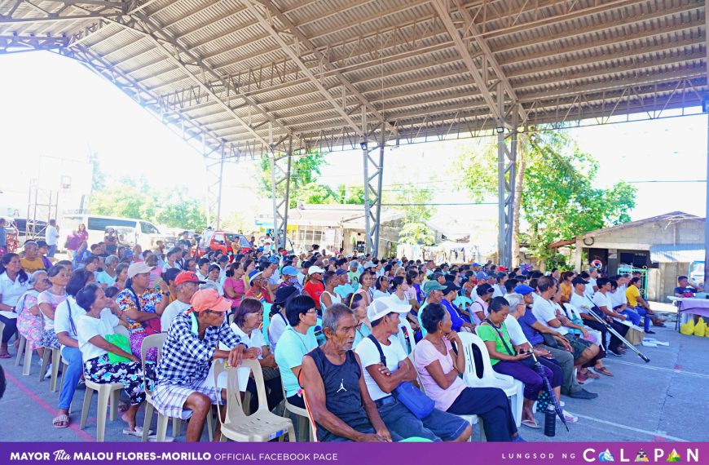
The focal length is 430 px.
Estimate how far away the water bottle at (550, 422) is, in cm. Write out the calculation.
Edges: (551, 405), (549, 437)
True size ~ 26.2 cm
Apparent size = sqrt((551 - 549)**2 + (437 - 405)**2) = 32 px
Distance from the camera = focal length * true size / apparent size = 430 * 26.2 / 32 = 352.1 cm
